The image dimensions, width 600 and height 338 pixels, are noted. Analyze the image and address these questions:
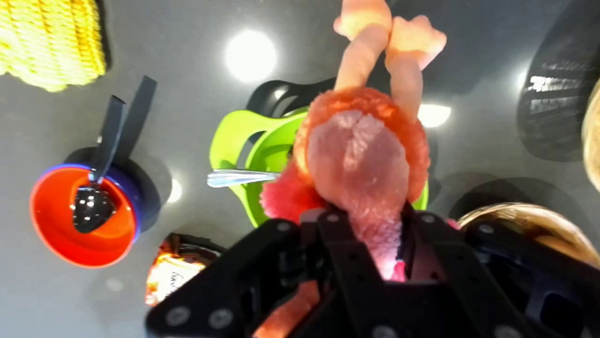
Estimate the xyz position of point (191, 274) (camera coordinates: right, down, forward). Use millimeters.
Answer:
(-151, 146, 477)

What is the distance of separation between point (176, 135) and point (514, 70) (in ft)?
1.30

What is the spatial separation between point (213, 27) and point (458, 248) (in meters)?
0.35

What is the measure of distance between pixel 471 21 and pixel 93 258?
0.55 metres

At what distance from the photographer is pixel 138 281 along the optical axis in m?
0.56

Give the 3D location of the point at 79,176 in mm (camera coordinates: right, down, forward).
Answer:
(-279, 9, 434)

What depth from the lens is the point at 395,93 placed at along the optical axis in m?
0.18

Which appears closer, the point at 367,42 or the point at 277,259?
the point at 277,259

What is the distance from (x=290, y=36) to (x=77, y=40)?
0.741 ft

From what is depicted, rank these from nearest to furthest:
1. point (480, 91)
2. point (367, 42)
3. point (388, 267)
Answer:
point (388, 267), point (367, 42), point (480, 91)

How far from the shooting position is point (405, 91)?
0.17 meters

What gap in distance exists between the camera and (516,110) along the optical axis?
386 millimetres

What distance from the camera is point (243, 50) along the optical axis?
1.245ft

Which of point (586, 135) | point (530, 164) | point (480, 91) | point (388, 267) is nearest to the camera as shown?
point (388, 267)

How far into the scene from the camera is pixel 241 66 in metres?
0.39

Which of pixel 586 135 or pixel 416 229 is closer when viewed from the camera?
pixel 416 229

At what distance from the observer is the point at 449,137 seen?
40.7cm

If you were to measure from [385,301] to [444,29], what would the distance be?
1.159ft

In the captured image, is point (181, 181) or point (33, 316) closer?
point (181, 181)

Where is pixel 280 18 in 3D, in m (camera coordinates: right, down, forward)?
(-0.022, -0.159, 0.362)

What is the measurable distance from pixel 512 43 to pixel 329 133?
1.014 ft

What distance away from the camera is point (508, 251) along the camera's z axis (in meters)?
0.11

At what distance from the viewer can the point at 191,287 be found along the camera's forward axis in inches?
3.55
